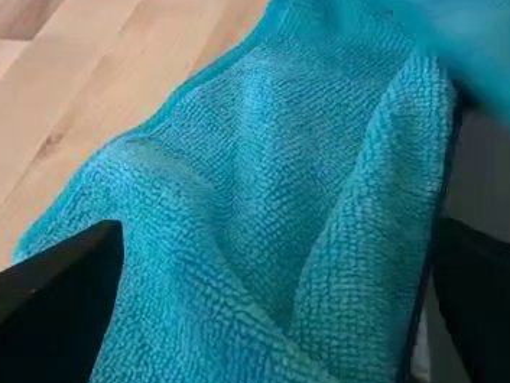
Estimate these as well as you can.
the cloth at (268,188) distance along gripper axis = 2.6 cm.
